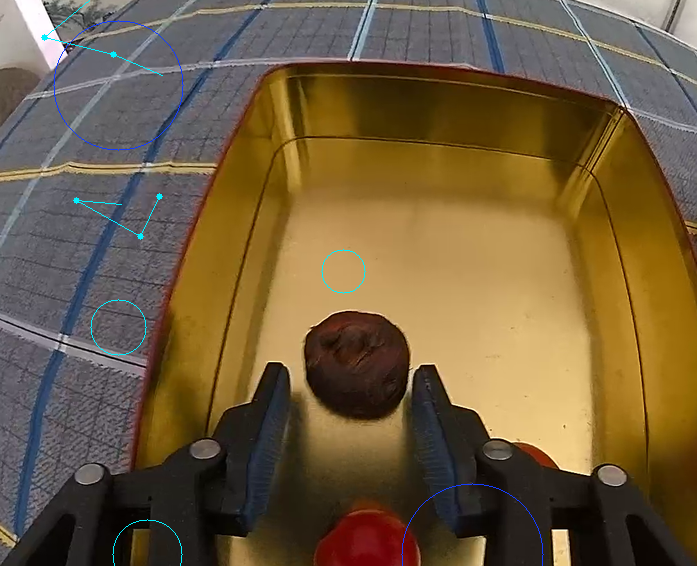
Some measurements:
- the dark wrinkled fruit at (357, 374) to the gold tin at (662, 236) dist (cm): 13
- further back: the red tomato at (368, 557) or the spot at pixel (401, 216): spot at pixel (401, 216)
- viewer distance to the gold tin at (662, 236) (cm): 12
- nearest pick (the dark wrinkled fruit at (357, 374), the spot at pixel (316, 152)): dark wrinkled fruit at (357, 374)
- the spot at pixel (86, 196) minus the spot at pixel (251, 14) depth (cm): -10
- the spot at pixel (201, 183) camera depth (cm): 19
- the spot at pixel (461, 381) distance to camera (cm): 14
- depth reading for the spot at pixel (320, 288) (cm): 16
